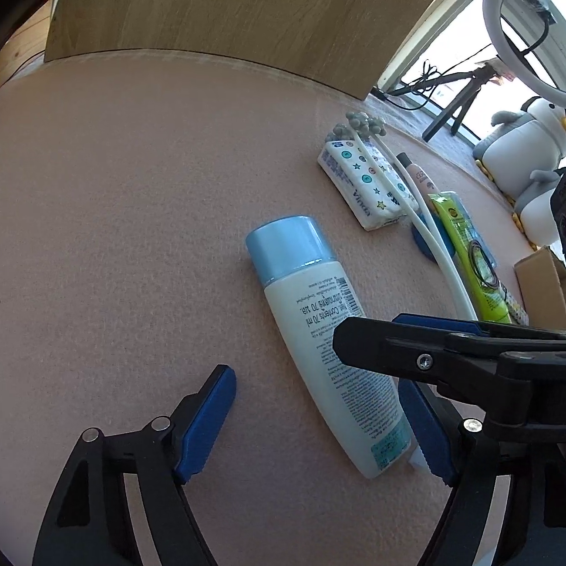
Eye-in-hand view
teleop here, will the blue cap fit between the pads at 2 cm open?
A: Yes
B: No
B
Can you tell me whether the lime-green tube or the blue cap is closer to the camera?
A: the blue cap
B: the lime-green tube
A
